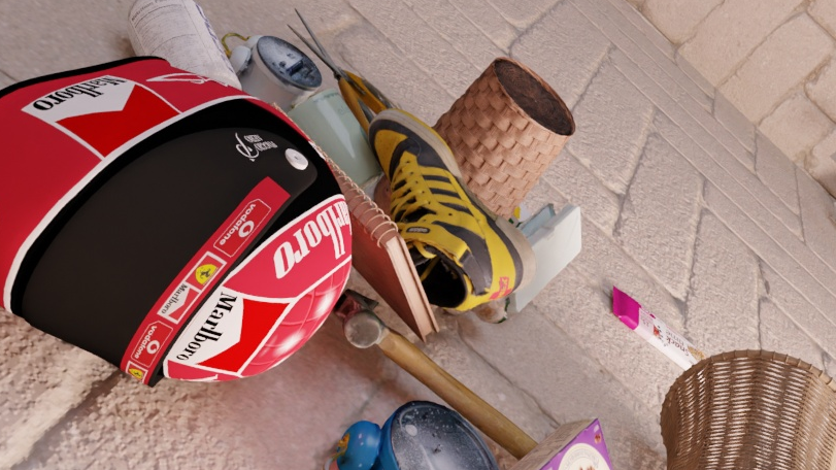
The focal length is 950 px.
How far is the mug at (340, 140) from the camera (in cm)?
102.3
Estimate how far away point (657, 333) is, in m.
1.340
